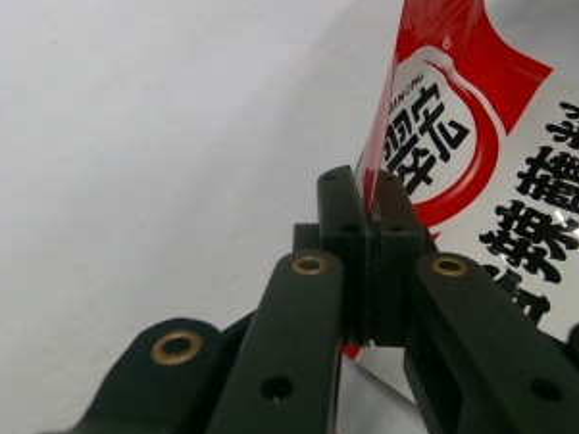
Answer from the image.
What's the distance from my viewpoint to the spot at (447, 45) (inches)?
6.6
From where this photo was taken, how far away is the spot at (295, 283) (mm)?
73
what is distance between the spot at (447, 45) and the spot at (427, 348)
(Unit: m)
0.140
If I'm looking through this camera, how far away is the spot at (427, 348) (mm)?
73
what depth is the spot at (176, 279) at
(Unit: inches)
5.4
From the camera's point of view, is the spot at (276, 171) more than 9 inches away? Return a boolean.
False
